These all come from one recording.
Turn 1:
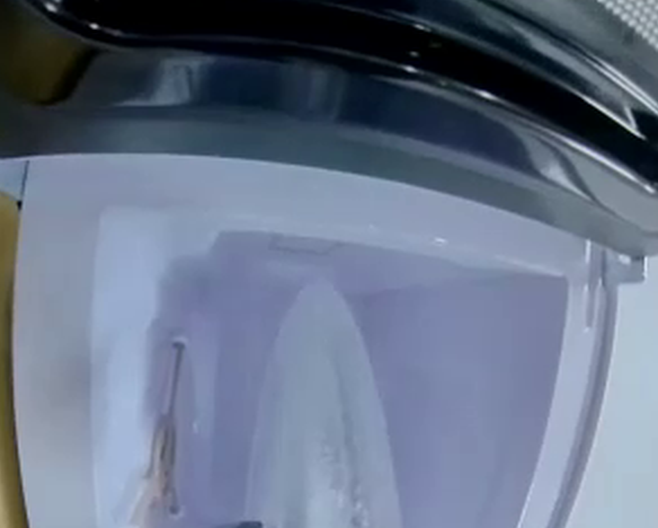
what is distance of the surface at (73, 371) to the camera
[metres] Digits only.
0.083
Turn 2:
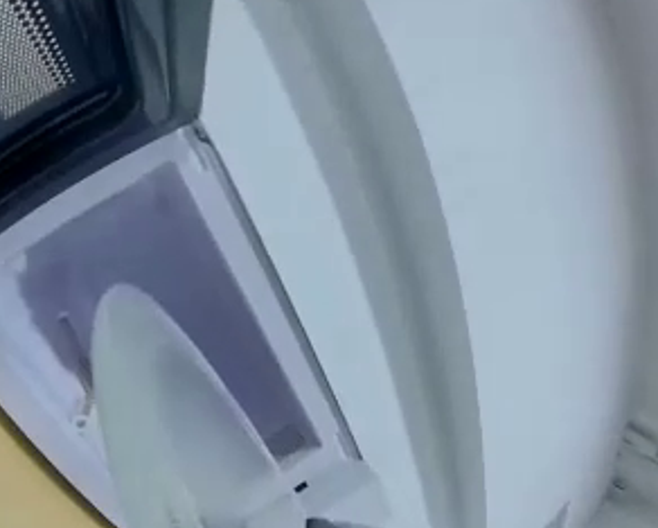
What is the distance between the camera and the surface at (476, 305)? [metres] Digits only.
0.853
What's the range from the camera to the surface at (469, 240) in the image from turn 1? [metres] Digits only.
0.118
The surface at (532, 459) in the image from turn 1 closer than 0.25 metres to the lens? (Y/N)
Y
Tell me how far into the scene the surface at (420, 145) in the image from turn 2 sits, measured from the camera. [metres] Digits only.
0.742
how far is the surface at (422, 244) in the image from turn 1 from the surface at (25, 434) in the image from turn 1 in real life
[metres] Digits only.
0.148
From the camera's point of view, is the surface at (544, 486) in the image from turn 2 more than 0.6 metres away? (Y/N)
Y
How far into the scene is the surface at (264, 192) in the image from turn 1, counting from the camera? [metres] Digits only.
0.102
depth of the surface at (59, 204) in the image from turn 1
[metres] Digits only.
0.086
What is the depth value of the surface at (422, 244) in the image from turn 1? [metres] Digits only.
0.117
